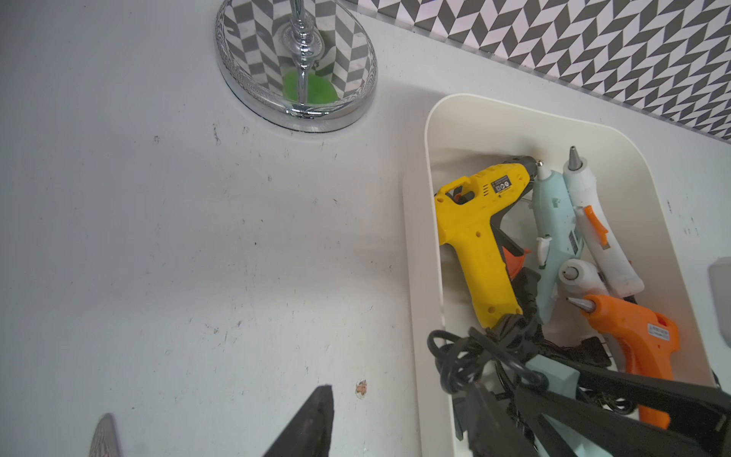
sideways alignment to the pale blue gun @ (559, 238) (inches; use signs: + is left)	-7.0
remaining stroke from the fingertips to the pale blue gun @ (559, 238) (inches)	6.1
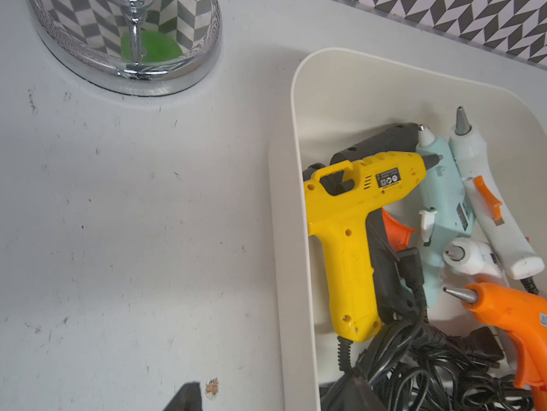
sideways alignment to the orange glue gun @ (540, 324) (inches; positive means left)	-8.4
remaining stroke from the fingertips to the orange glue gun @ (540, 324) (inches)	3.3
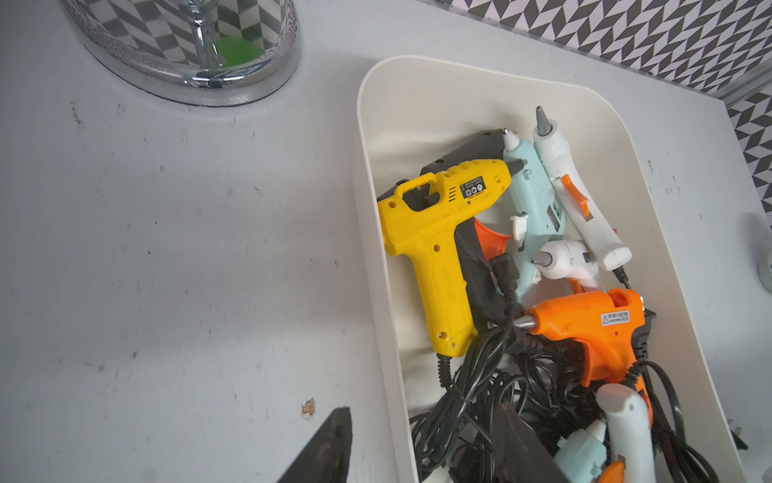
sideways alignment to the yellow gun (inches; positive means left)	-2.2
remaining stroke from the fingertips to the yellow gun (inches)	5.3
